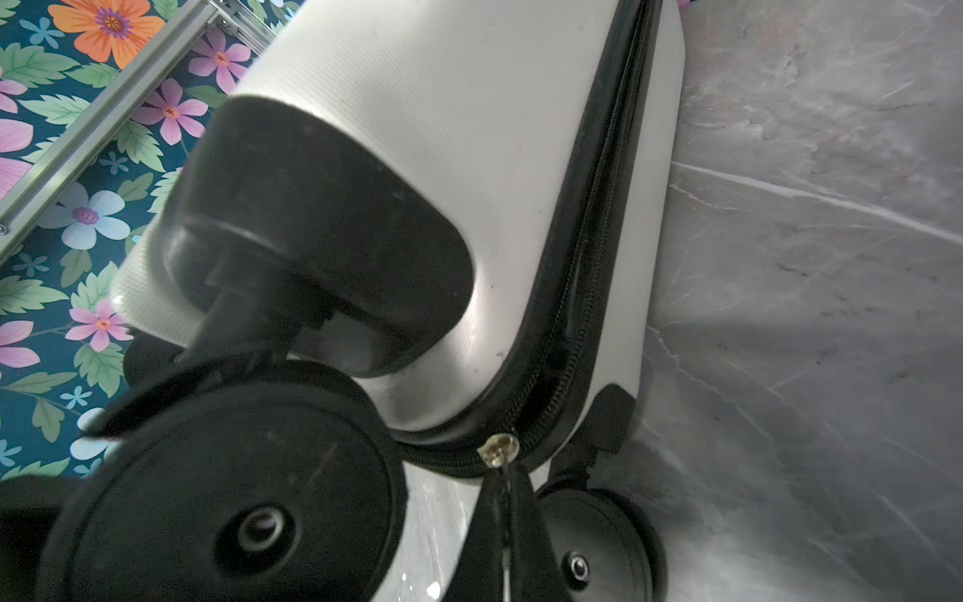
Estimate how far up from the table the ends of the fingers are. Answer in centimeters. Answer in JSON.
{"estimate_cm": 12.1}
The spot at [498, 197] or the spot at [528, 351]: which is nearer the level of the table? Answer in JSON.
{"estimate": "spot at [528, 351]"}
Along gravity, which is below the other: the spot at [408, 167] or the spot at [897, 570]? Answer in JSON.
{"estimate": "spot at [897, 570]"}
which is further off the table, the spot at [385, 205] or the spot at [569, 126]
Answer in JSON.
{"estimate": "spot at [385, 205]"}
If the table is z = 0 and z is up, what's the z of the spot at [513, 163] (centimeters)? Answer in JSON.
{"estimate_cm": 14.9}
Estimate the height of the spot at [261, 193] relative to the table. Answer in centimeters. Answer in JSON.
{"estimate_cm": 19.9}
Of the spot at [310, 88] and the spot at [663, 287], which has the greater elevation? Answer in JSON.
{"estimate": "spot at [310, 88]"}
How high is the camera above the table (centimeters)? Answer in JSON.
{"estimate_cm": 20.2}
